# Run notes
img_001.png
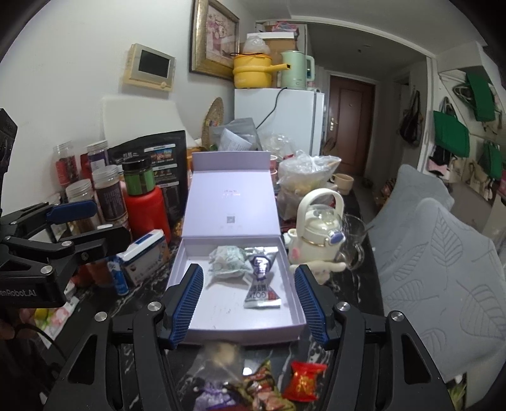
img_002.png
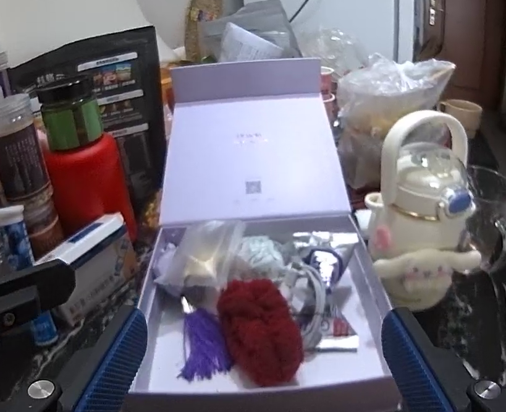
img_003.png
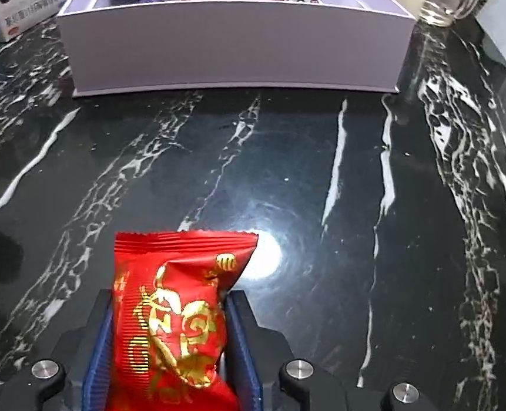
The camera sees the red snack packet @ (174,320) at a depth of 3.7 inches.
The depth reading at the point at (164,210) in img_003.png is 6.2 inches.
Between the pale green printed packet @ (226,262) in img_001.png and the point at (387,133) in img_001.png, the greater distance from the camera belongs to the point at (387,133) in img_001.png.
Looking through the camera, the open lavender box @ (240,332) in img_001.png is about 9.5 inches away.
